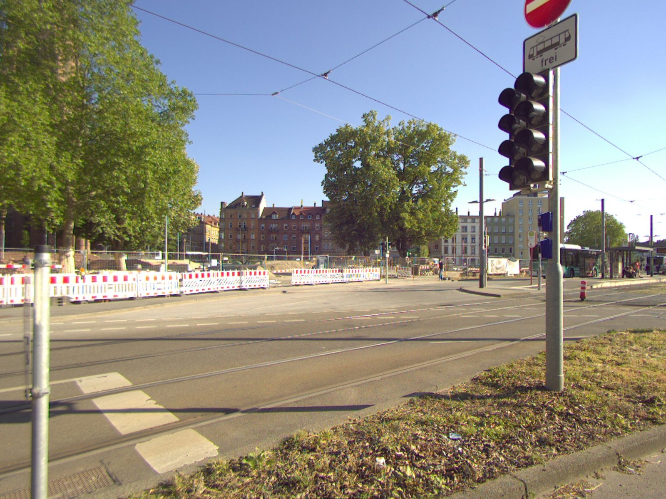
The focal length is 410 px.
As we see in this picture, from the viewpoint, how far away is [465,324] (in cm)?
948

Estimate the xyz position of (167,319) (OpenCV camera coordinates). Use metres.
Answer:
(-4.12, 1.68, 10.20)

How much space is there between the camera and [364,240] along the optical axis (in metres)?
52.8

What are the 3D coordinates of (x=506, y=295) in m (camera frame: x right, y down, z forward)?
(7.57, 1.91, 17.83)

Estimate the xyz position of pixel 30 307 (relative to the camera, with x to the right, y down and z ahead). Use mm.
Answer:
(-9164, 1685, 12463)

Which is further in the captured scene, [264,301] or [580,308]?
[264,301]

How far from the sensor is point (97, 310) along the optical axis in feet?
39.3

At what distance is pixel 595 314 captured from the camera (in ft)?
37.7

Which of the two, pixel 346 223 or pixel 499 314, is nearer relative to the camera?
pixel 499 314

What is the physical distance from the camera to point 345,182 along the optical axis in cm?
5153

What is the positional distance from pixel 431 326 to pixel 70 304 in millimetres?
11662

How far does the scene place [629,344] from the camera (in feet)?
21.2

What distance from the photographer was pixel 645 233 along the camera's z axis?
49.2 m

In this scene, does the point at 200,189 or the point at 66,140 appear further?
the point at 200,189

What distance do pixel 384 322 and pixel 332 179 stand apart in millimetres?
49136

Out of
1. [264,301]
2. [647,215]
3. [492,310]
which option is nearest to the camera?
[492,310]

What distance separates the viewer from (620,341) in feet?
22.2

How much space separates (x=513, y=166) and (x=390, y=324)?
5.69 m

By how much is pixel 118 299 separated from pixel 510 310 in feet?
45.8

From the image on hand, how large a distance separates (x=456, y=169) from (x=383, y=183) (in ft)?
48.6

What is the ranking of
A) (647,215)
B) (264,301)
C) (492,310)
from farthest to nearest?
(647,215), (264,301), (492,310)

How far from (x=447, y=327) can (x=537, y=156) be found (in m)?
5.65

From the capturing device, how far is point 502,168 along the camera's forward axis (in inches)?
177
